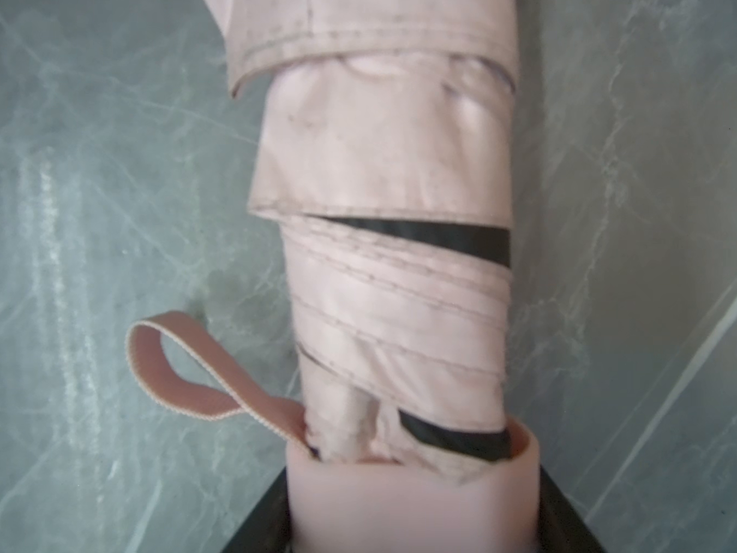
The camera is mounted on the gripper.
<question>Camera frame question: should the TCP go up or down to point at the pleated canopy at pixel (x=396, y=303)?</question>
<answer>Up</answer>
<question>please estimate depth for the pleated canopy at pixel (x=396, y=303)
I need it in inches. Roughly is fine.</question>
<answer>About 2 inches</answer>
